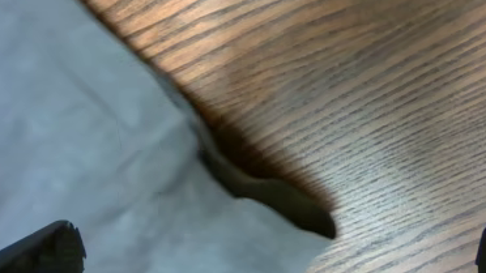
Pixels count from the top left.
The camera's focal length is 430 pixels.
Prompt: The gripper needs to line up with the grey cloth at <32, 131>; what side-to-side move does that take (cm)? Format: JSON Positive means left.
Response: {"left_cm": 12.5}

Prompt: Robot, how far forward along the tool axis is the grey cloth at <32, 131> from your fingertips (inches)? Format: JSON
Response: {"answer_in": 4.4}

